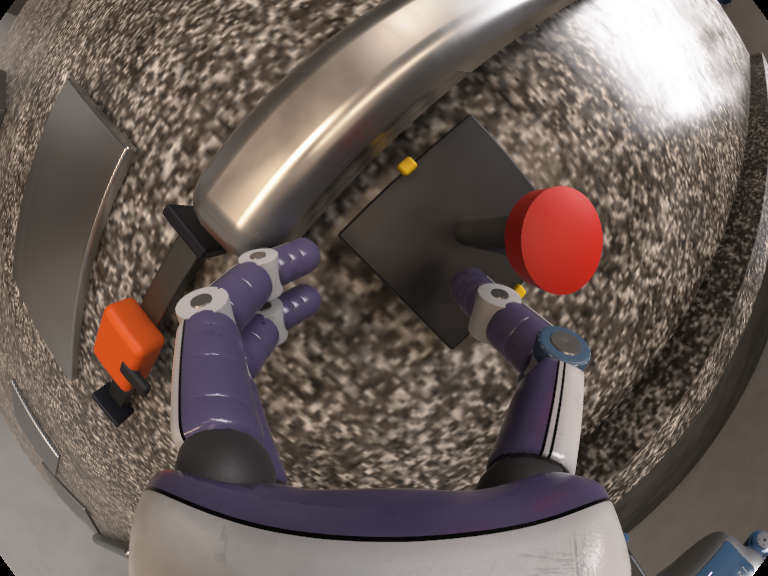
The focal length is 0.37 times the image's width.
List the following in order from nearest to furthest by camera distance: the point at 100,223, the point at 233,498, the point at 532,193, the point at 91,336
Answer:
the point at 233,498, the point at 532,193, the point at 100,223, the point at 91,336

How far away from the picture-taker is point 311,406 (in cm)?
19.4

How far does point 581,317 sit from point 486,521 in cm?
21.5

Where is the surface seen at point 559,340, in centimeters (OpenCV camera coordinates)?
(5.6, 1.7, 7.7)

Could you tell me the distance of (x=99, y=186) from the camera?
5.38 inches

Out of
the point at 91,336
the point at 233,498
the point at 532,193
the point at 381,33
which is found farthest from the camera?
the point at 91,336

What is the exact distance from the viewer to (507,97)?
0.491 feet

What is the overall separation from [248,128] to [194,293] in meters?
0.076

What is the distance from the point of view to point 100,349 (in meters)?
0.134

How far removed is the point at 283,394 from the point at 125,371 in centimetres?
12.6

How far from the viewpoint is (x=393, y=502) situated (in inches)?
1.20

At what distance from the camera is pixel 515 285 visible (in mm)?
162

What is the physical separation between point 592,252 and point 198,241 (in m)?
0.180

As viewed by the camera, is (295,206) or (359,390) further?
(359,390)

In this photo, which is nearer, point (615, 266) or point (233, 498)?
point (233, 498)

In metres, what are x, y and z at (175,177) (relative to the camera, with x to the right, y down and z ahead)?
(-0.152, -0.080, 0.155)

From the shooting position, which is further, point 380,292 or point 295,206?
point 380,292

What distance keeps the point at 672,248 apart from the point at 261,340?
1.144ft

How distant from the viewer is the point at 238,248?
0.374ft

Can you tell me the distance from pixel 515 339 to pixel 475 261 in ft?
0.262

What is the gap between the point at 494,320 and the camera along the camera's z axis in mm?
97

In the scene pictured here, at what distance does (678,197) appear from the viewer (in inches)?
6.43

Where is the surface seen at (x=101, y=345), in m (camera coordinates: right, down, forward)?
(-0.214, 0.044, 0.134)
